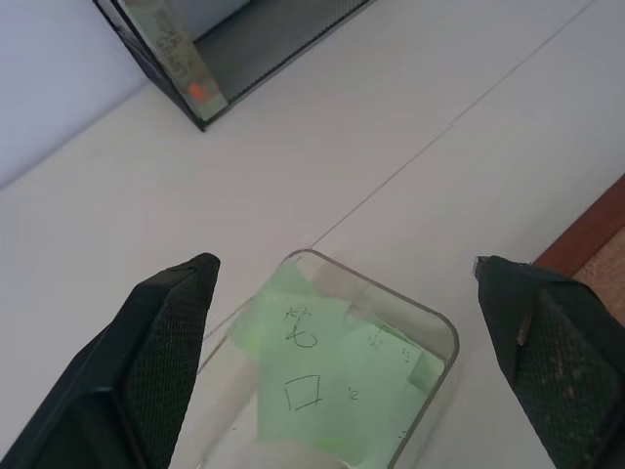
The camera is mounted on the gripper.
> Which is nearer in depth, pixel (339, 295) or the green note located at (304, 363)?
the green note located at (304, 363)
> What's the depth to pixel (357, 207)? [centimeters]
28.8 centimeters
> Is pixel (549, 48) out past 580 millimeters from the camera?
nope
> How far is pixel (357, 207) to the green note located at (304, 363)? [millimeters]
126 millimeters
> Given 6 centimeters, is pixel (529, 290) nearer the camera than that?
nope
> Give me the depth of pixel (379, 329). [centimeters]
21.2 centimeters
